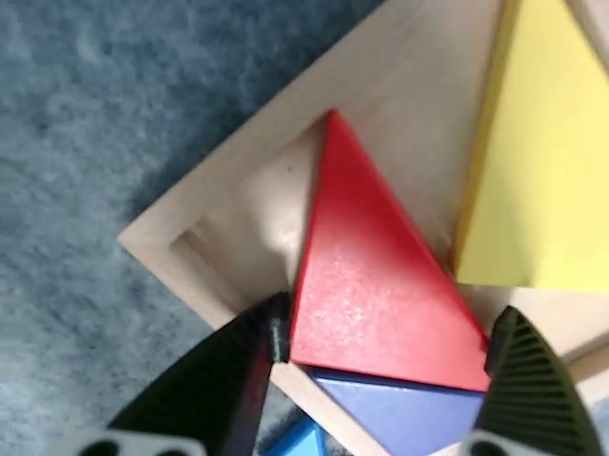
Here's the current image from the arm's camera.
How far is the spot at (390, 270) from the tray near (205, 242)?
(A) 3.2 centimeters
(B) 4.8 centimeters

(B) 4.8 centimeters

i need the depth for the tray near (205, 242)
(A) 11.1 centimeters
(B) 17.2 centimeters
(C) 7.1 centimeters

(A) 11.1 centimeters

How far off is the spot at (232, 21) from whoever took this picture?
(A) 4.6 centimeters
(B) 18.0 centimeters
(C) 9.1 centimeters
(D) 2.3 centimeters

(C) 9.1 centimeters

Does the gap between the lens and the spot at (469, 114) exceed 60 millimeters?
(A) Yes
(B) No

(A) Yes

